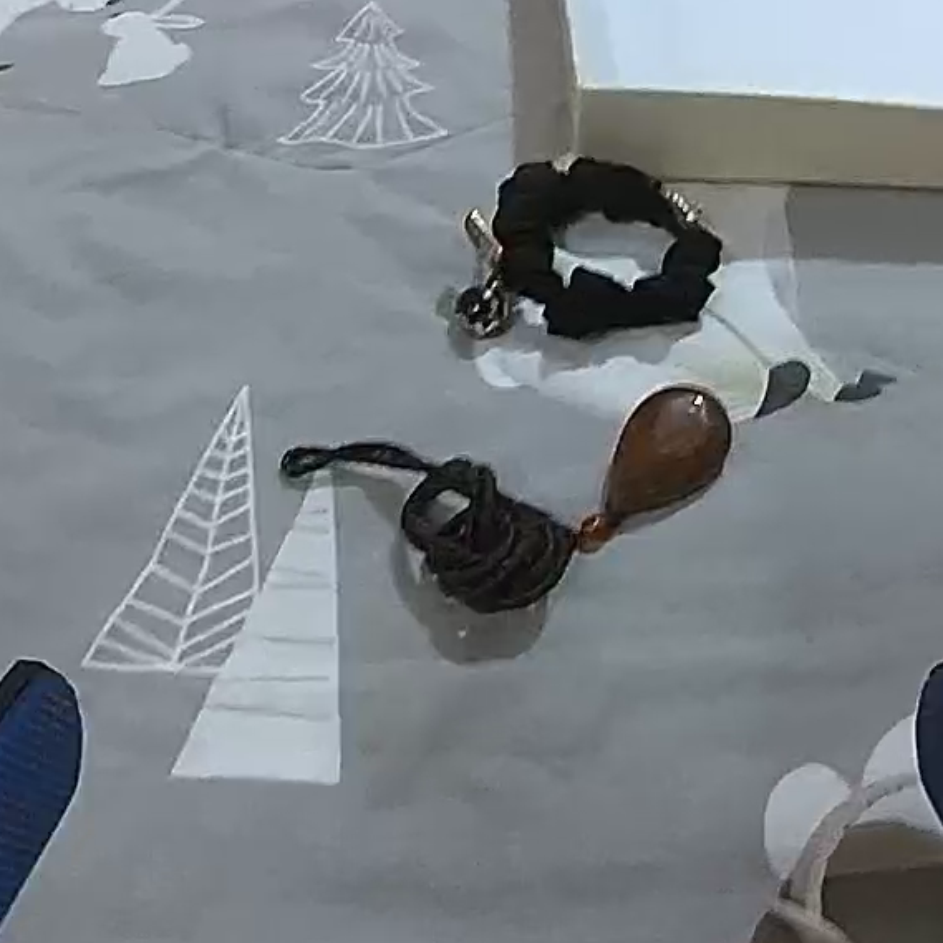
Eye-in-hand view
Let's figure out how wide the black scrunchie located at (542, 198) is. Report lengths in centimeters. Just the number. 6.0
Say which is nearer to the lens: the black scrunchie located at (542, 198) or the brown pendant. brown pendant
Measure how far the black scrunchie located at (542, 198) and the brown pendant located at (672, 444) are from each other. Report lengths in centimeters. Just the number. 8.2
